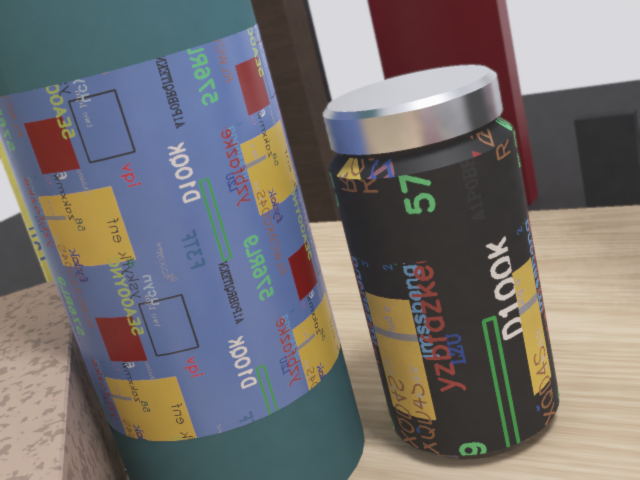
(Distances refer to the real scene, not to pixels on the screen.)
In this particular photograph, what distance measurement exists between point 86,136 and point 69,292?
0.06 m

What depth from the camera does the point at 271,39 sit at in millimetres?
2093

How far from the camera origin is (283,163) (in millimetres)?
262

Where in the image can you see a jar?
(444, 259)

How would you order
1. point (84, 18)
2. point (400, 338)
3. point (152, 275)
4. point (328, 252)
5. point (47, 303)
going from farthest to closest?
point (328, 252) → point (47, 303) → point (400, 338) → point (152, 275) → point (84, 18)

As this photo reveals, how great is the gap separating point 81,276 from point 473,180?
12.1 centimetres

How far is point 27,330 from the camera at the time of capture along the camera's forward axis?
0.32 metres

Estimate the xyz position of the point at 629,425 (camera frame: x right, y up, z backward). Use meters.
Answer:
(0.104, -0.063, -0.276)

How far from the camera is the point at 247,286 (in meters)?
0.25

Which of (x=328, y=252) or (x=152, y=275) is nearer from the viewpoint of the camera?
(x=152, y=275)

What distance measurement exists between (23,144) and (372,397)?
0.562 feet

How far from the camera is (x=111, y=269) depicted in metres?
0.24

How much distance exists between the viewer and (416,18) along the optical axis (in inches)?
118.55

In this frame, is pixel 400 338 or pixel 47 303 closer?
pixel 400 338

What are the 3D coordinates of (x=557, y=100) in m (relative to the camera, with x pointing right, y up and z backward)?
(1.323, 0.777, -4.565)

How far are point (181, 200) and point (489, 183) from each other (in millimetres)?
92

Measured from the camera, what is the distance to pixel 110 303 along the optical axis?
24.6cm

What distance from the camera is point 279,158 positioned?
0.26 meters
